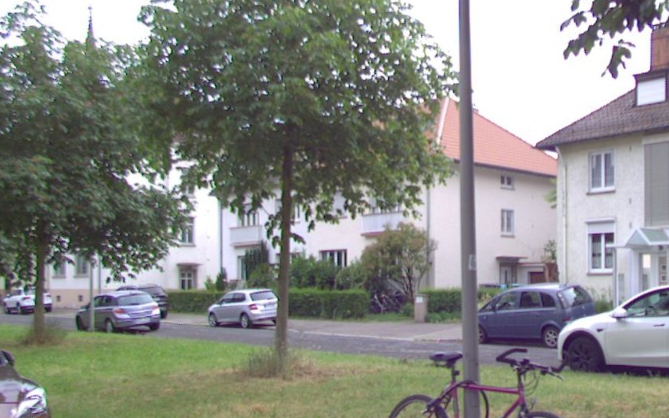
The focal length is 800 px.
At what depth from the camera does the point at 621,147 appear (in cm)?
2817

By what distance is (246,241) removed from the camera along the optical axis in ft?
158

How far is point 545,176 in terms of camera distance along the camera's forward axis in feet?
135

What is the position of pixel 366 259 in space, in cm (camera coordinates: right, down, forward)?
(142, 210, 3452)

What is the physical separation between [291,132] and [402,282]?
2523 cm

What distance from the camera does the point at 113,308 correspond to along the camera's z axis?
28.9m

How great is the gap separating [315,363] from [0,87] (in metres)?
10.8

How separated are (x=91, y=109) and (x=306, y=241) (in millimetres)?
24530

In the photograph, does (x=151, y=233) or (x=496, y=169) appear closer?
(x=151, y=233)

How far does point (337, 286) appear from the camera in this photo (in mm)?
34199

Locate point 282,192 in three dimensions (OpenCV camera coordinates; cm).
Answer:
(-73, -23, 1242)

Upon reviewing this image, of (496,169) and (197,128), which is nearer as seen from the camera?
(197,128)

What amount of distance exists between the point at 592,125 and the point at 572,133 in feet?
2.61

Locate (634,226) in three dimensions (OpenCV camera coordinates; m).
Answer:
(10.03, 0.54, 25.72)

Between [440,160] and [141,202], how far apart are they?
888cm

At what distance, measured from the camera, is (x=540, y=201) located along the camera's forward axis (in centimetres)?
4053

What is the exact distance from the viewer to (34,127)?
19897 mm

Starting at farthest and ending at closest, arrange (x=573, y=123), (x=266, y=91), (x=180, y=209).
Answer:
1. (x=573, y=123)
2. (x=180, y=209)
3. (x=266, y=91)

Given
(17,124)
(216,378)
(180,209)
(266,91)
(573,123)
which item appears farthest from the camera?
(573,123)

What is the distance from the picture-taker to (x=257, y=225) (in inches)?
1845

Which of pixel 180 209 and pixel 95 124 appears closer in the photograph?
pixel 95 124

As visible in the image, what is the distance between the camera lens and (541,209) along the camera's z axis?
4050 centimetres

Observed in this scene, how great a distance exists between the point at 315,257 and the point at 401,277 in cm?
617
